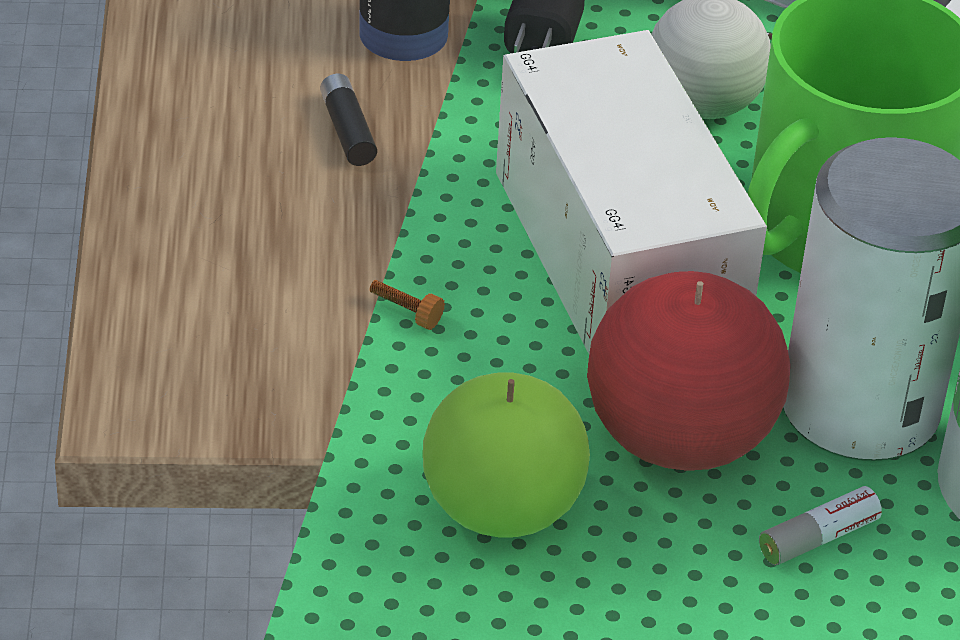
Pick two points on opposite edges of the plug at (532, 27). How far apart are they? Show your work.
Actual size ~ 3.3 cm
Opposite edges: (505, 27), (577, 27)
Size in the image = 577 - 505 = 72 px
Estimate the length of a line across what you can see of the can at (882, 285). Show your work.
Actual size ~ 13.2 cm
Opposite edges: (854, 458), (907, 139)
Size in the image = sqrt((907 - 854)**2 + (458 - 139)**2) = 323 px
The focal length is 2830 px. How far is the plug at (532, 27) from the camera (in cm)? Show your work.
Depth = focal length * actual size / size in the image = 2830 * 3.3 / 72 = 129.7 cm
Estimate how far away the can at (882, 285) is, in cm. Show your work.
Depth = focal length * actual size / size in the image = 2830 * 13.2 / 323 = 115.7 cm
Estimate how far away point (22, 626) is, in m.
2.243
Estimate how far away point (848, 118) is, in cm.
116.5
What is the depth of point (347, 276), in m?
1.216
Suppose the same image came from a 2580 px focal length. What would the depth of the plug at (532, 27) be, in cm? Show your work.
Depth = focal length * actual size / size in the image = 2580 * 3.3 / 72 = 118.2 cm
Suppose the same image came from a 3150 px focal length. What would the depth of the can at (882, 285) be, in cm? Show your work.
Depth = focal length * actual size / size in the image = 3150 * 13.2 / 323 = 128.7 cm
